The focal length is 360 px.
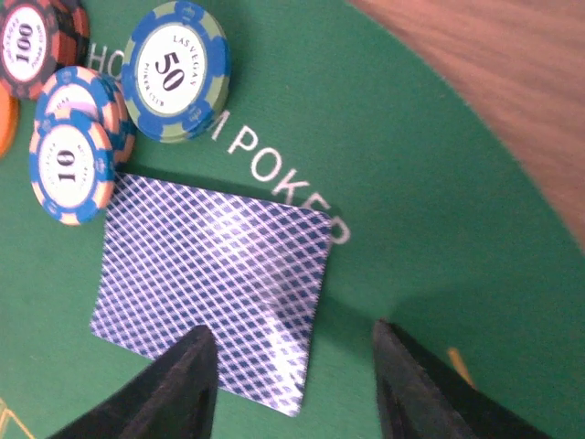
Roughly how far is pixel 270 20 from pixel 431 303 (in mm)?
91

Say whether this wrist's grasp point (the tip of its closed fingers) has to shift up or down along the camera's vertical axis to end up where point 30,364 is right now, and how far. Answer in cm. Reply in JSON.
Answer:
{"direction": "down", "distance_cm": 3.1}

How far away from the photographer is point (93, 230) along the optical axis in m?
0.138

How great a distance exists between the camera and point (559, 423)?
82 mm

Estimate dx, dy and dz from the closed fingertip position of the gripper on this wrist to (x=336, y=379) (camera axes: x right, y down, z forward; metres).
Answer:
(0.012, 0.013, 0.007)

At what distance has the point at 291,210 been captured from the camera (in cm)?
10.4

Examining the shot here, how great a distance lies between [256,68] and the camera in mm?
107

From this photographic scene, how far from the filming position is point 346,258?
0.099 m

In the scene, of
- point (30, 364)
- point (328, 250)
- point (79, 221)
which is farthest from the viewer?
point (30, 364)

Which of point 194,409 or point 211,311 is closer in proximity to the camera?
point 194,409

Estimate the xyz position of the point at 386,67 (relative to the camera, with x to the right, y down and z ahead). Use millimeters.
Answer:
(24, -40, 92)

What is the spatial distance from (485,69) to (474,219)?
36mm

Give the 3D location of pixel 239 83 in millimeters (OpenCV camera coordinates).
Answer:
(-17, -42, 109)

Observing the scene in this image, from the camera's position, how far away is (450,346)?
9.0cm

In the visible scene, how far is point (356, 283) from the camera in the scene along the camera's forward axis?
0.099 m

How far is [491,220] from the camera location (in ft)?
0.279

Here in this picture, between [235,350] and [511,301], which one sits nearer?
[511,301]

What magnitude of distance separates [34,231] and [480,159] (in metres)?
0.171

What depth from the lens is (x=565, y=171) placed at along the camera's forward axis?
0.263ft

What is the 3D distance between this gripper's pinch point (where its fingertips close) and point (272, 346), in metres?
0.015

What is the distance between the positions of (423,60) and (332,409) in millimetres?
98

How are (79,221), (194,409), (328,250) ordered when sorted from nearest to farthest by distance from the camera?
1. (194,409)
2. (328,250)
3. (79,221)

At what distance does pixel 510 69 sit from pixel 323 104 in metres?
0.046

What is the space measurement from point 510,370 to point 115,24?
163mm

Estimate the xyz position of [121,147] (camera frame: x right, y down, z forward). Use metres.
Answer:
(-0.059, -0.025, 0.122)

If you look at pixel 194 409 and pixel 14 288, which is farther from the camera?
pixel 14 288

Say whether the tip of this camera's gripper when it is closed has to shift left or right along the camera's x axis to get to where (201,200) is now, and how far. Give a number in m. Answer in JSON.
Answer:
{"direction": "left", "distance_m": 0.030}
